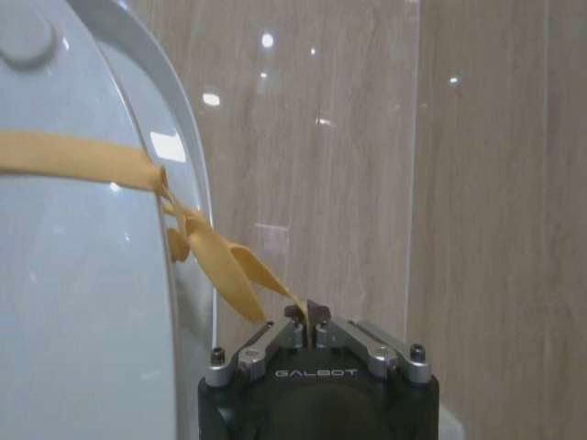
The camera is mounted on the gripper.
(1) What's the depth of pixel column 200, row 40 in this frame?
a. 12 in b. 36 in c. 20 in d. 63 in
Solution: c
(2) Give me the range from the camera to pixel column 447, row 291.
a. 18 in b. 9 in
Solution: a
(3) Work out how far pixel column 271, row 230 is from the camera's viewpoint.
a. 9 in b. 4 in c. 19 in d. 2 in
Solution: c
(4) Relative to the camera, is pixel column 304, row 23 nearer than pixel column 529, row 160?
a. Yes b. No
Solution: b
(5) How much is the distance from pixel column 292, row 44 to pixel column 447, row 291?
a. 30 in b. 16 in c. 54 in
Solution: b
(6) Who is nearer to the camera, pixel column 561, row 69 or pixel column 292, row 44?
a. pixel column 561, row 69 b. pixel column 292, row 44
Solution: a
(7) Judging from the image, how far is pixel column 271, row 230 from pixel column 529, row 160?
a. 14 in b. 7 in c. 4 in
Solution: a
